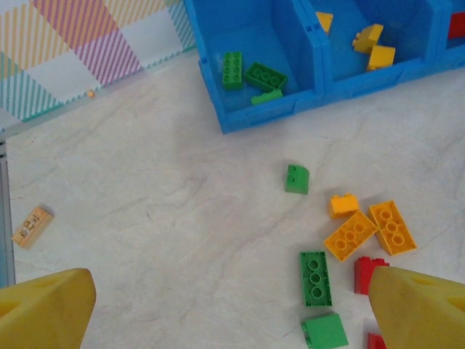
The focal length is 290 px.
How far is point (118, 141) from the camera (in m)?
0.49
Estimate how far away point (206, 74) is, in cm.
36.9
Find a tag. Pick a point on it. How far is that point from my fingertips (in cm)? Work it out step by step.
Where the fingertips would meet: pixel (230, 283), depth ≈ 9.3 cm
Tag: pixel (32, 225), depth ≈ 44.2 cm
Forward = object depth - fingertip depth = 44.2 - 9.3 = 34.9 cm
Right of the fingertips ≈ -30.8 cm
Down from the fingertips ≈ 4.3 cm
Distance = √(forward² + right² + down²) = √(34.9² + (-30.8)² + 4.3²) = 46.7 cm
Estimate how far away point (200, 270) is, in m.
0.39
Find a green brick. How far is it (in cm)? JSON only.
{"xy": [315, 278], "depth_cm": 34.7}
